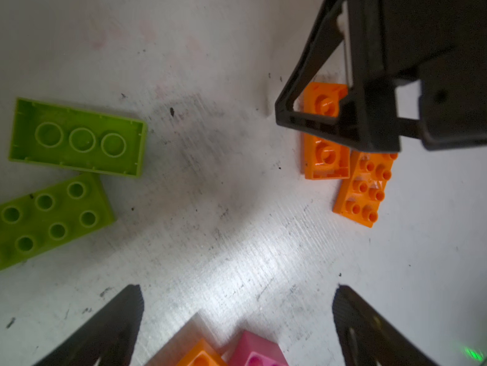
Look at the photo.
To stack the orange brick at x=361, y=195 on top of the pink brick at x=257, y=352, which way across the picture must the orange brick at x=361, y=195 be moved, left or right? Format: JSON
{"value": "left"}
With x increasing to the right across the image, is the x-coordinate of the orange brick at x=361, y=195 less than that of the pink brick at x=257, y=352? Format: JSON
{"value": "no"}
If your eyes travel down the frame, which of the orange brick at x=361, y=195 or the pink brick at x=257, y=352 is the final one they meet? Format: JSON
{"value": "the pink brick"}
Which half of the frame is the worse place to drop a tool that must not touch the orange assembly at x=325, y=155, right or left? Format: JSON
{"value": "right"}
